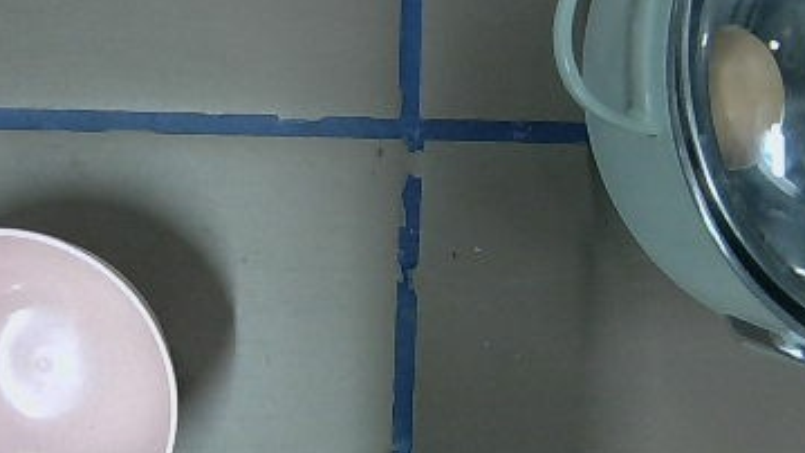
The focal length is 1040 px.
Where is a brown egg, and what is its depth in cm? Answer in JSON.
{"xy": [745, 81], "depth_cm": 41.0}
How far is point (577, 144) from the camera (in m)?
0.490
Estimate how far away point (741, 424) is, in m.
0.506
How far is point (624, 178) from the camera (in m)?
0.422
